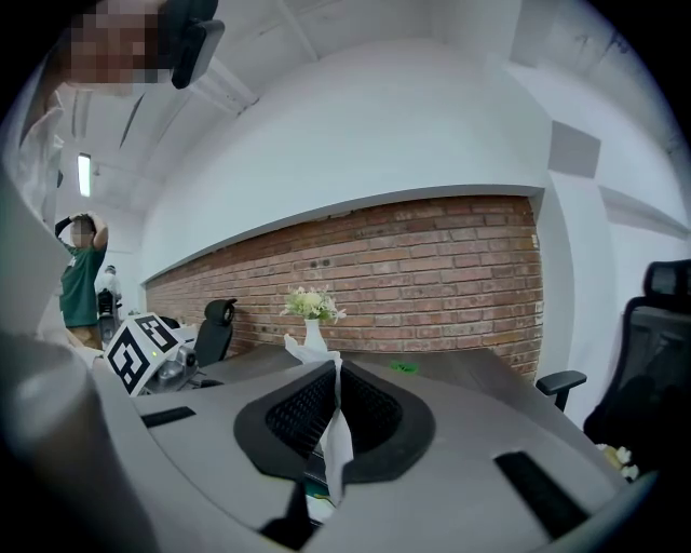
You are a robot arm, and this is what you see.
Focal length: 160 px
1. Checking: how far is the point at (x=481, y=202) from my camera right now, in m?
Roughly 0.568 metres.
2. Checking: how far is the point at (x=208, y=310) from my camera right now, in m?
Roughly 0.875 metres.
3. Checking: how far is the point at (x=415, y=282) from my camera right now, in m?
Roughly 0.671 metres.
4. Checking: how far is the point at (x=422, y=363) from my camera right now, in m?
Roughly 0.550 metres.
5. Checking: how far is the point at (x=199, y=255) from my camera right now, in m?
Roughly 1.095 metres.
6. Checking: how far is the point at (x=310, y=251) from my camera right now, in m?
Roughly 0.835 metres.
